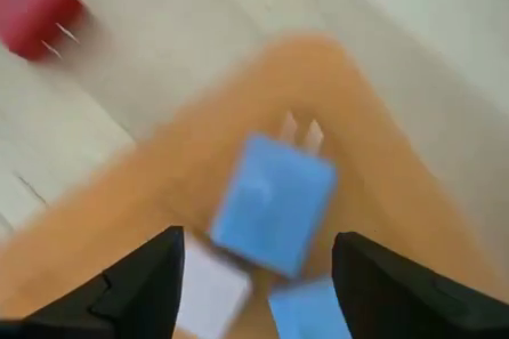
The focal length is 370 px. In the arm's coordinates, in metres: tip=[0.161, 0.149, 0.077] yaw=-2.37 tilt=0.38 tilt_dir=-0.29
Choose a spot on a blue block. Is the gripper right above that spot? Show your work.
Blue block: pixel (282, 183)
Where the gripper would land: (275, 215)
Gap right in the picture ~ 0.003 m
Gap up in the picture ~ 0.015 m
Picture right, in the arm's axes = (cos(yaw), sin(yaw)) = (cos(-2.37), sin(-2.37)) = (-0.717, -0.697)
Picture up, in the arm's axes = (-sin(yaw), cos(yaw)) = (0.697, -0.717)
Move = gap right * picture right + gap up * picture up = 0.003 * (-0.717, -0.697) + 0.015 * (0.697, -0.717) = (0.008, -0.013) m
New position = tip + move = (0.161, 0.149) + (0.008, -0.013) = (0.169, 0.136) m
Length of the move = sqrt(0.008**2 + (-0.013)**2) = 0.015 m
Lined up (within 0.02 m)? 0.015 < 0.02, so yes
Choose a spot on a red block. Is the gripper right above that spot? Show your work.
Red block: pixel (24, 5)
Where the gripper would land: (275, 215)
Gap right in the picture ~ -0.133 m
Gap up in the picture ~ 0.108 m
Picture right, in the arm's axes = (cos(yaw), sin(yaw)) = (cos(-2.37), sin(-2.37)) = (-0.717, -0.697)
Picture up, in the arm's axes = (-sin(yaw), cos(yaw)) = (0.697, -0.717)
Move = gap right * picture right + gap up * picture up = -0.133 * (-0.717, -0.697) + 0.108 * (0.697, -0.717) = (0.171, 0.015) m
New position = tip + move = (0.161, 0.149) + (0.171, 0.015) = (0.332, 0.164) m
Length of the move = sqrt(0.171**2 + 0.015**2) = 0.172 m
Lined up (within 0.02 m)? 0.172 >= 0.02, so no
